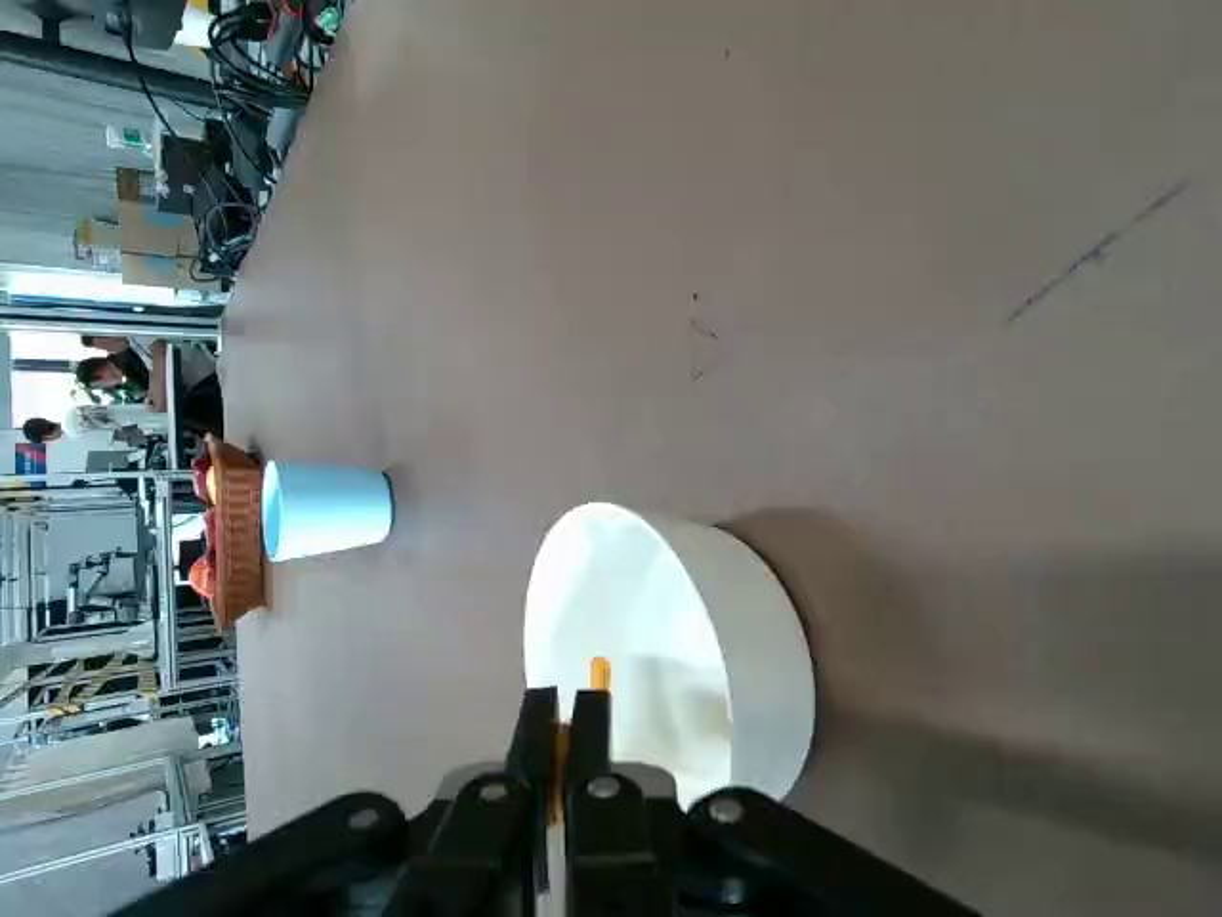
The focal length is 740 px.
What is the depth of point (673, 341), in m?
0.280
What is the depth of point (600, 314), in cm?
32.0
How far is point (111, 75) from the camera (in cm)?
107.3
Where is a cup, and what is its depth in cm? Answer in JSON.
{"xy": [319, 507], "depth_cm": 53.1}
